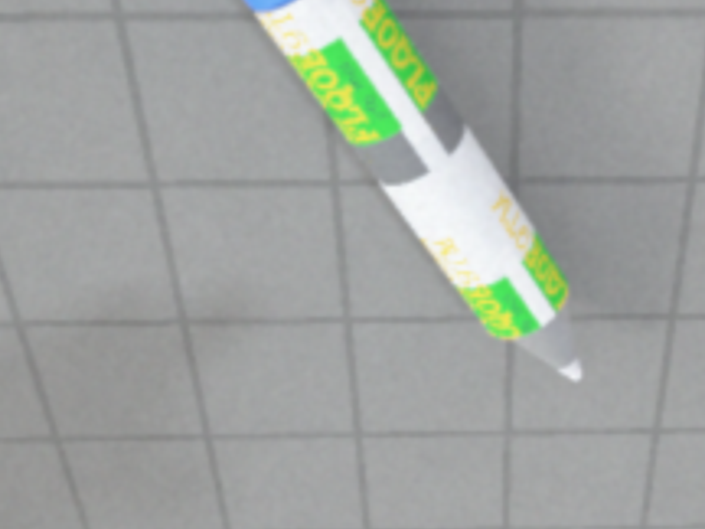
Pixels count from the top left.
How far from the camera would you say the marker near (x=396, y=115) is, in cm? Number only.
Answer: 19.9
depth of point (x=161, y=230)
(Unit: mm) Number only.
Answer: 239
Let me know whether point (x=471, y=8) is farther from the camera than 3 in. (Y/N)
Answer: Y
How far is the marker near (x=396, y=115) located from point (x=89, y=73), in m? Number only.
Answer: 0.059
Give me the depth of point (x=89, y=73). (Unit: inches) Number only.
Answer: 8.6
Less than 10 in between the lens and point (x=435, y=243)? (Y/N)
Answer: Y
